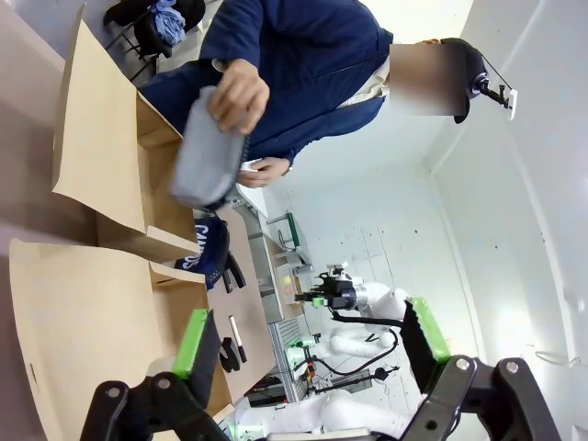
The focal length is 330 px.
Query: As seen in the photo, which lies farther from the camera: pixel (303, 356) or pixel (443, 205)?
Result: Pixel (443, 205)
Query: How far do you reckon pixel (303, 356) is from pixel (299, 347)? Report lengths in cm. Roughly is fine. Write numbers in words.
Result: Seven centimetres
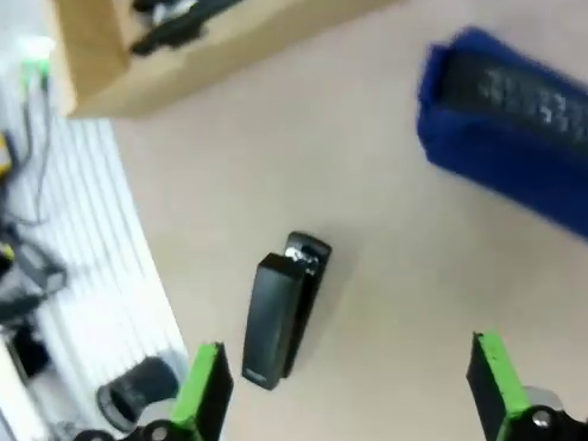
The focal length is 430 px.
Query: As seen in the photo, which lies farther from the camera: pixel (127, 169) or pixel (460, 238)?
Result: Pixel (127, 169)
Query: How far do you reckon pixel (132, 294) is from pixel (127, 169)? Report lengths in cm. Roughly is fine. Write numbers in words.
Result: Twenty-eight centimetres
